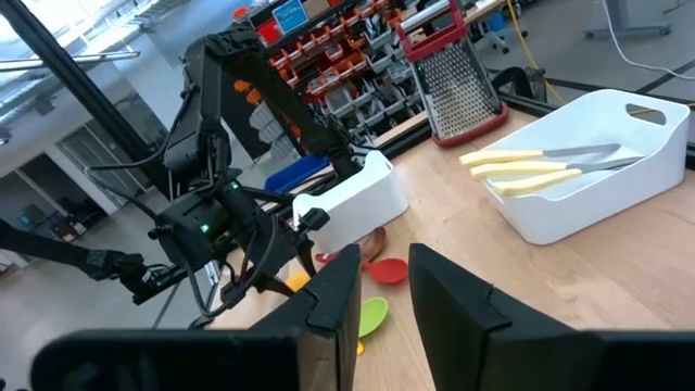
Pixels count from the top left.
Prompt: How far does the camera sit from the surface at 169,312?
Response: I'd say 2.785 m.

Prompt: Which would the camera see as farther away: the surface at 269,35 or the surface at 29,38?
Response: Looks like the surface at 269,35.

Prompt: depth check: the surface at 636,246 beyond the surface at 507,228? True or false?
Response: false

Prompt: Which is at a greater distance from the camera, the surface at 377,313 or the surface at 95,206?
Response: The surface at 95,206 is further.

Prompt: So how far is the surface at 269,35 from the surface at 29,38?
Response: I'd say 1.631 m.

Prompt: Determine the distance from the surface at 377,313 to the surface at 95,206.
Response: Around 5.585 m.

